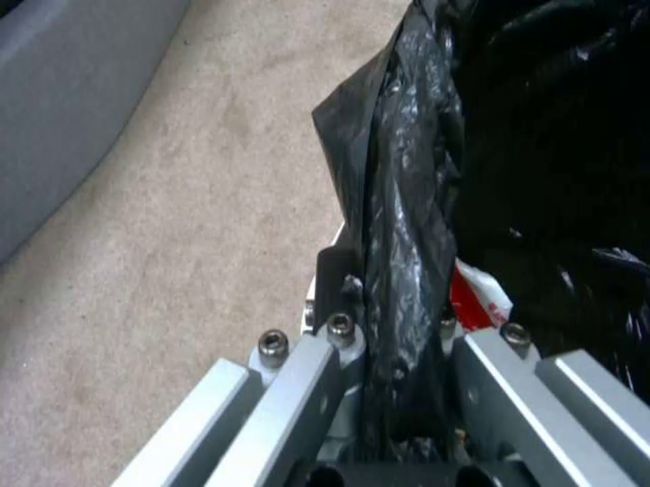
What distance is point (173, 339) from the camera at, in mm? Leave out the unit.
416
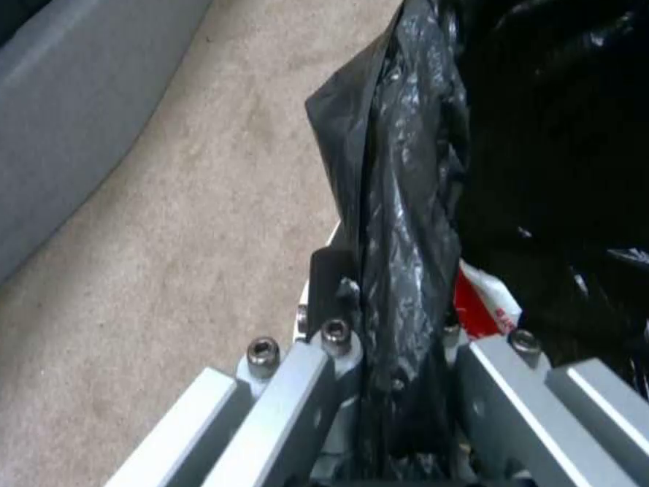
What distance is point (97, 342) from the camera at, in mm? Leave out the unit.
436
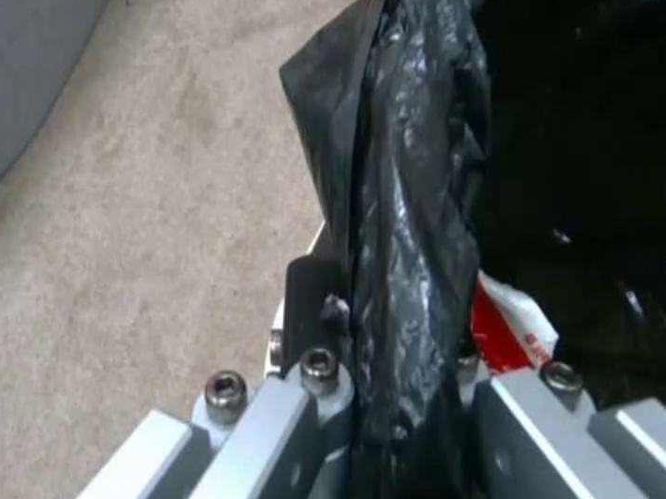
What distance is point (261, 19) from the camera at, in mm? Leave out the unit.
659
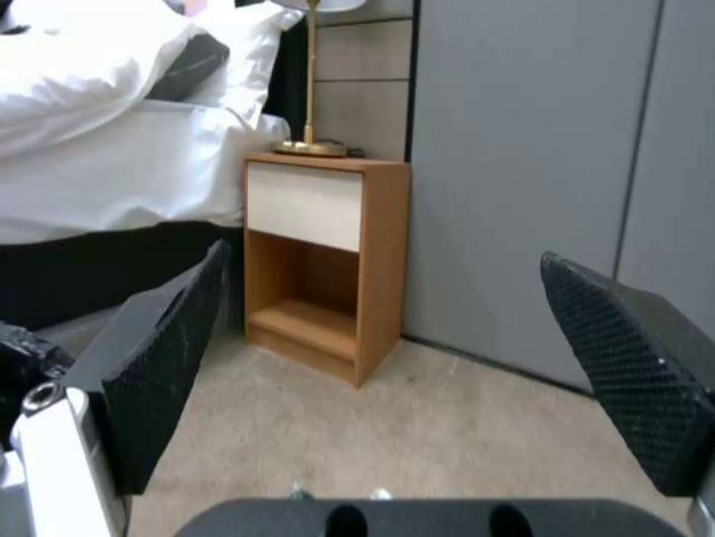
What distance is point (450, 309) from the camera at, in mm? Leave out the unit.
1079
